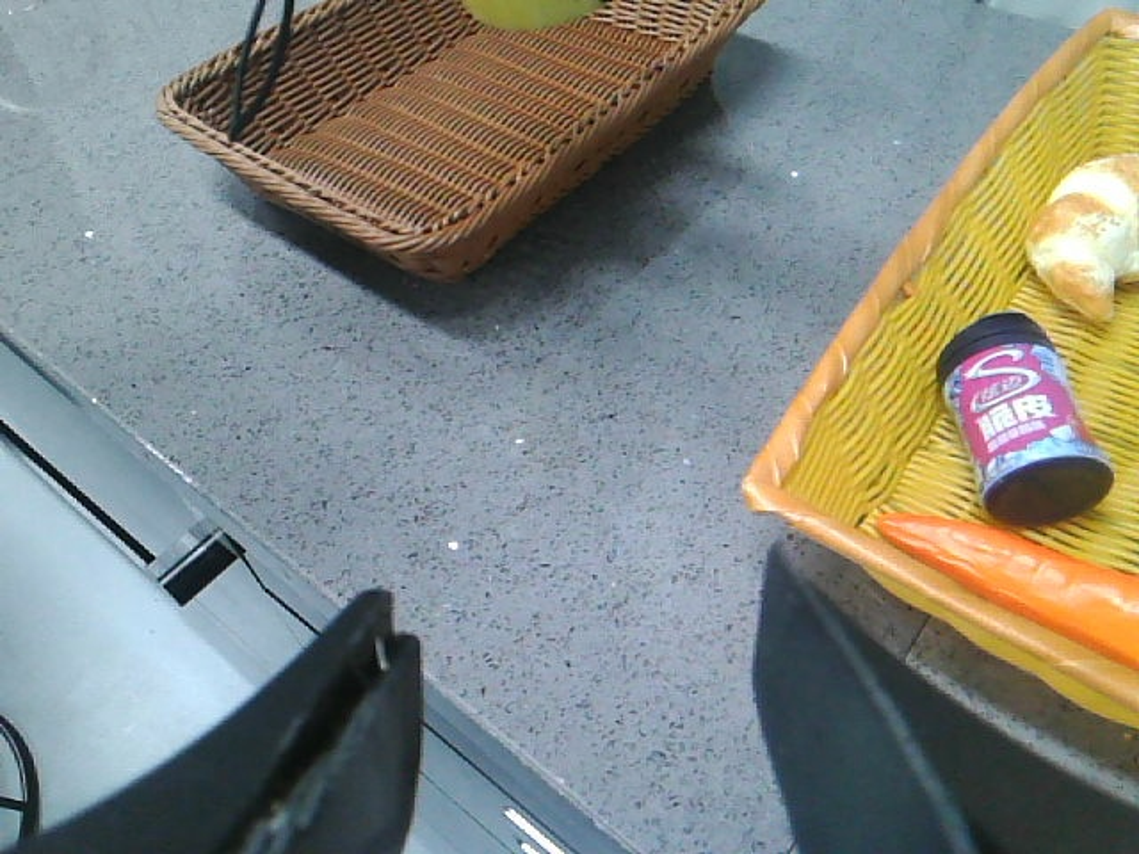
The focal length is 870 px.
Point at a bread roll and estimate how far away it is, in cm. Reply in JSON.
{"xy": [1086, 232], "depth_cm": 41.8}
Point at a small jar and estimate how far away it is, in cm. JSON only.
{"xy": [1002, 378], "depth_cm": 35.9}
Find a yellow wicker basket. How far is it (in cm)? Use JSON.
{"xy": [864, 445], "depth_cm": 36.3}
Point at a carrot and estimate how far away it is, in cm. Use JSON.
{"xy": [1081, 600], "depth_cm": 30.8}
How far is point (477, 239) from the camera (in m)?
0.447
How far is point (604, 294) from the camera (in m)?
0.485
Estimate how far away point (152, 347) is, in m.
0.480
